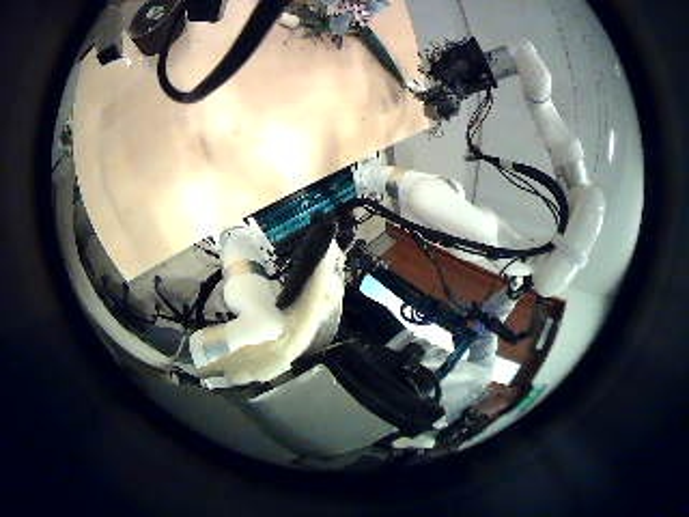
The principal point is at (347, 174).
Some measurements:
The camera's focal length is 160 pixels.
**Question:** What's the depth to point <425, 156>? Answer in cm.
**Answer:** 125.6 cm

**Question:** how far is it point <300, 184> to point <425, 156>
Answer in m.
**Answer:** 1.161 m

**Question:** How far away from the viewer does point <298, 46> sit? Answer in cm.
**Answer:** 31.0 cm

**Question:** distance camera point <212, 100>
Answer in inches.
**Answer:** 9.4 in

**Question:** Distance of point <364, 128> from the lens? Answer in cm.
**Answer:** 47.7 cm

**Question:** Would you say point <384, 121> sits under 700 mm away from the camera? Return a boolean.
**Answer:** True

